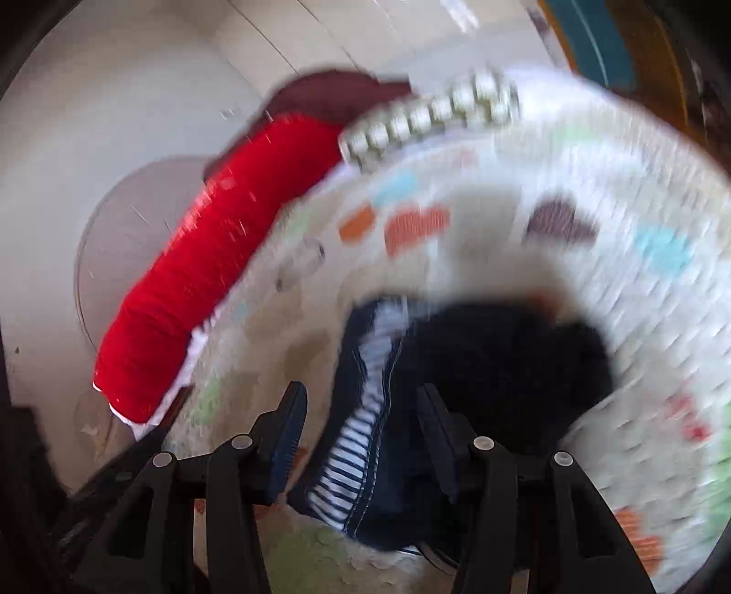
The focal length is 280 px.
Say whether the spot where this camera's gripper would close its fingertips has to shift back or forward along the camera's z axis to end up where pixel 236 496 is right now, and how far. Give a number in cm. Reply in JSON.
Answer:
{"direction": "back", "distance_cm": 7.6}

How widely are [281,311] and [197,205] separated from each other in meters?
0.40

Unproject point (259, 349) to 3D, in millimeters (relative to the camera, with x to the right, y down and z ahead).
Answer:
(-141, 52, 371)

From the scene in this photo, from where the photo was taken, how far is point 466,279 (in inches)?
9.27

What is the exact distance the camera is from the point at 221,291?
54.6 cm

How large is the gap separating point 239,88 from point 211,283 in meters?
2.10

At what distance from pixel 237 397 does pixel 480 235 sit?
350 millimetres

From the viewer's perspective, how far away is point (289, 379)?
0.961 feet

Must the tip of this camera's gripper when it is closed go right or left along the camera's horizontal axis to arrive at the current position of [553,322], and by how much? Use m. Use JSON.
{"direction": "right", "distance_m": 0.134}

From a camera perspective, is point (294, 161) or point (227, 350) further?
point (294, 161)

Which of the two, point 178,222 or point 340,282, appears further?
point 178,222

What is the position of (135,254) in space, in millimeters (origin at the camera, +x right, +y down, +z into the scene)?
(-1134, -291, 1049)

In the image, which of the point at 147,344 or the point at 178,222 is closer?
the point at 147,344

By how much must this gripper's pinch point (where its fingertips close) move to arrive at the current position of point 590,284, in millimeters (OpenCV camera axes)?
(169, -57, 27)

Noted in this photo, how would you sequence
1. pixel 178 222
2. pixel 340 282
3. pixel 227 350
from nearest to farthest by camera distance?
pixel 340 282
pixel 227 350
pixel 178 222

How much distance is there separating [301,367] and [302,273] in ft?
0.64

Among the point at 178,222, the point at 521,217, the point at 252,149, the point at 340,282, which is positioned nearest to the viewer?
the point at 521,217

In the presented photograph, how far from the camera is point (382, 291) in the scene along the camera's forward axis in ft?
0.96

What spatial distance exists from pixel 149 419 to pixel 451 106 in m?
0.84

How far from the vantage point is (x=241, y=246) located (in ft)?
1.82

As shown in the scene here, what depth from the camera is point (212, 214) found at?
1.749 feet

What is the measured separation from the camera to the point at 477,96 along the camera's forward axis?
0.34m

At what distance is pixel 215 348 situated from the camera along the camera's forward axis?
1.551 feet

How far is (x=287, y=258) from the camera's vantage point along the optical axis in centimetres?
52.5

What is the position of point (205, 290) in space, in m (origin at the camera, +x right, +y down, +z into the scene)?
(-0.321, -0.045, 0.515)

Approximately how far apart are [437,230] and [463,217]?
0.114ft

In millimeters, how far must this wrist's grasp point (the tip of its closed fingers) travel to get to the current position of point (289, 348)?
219
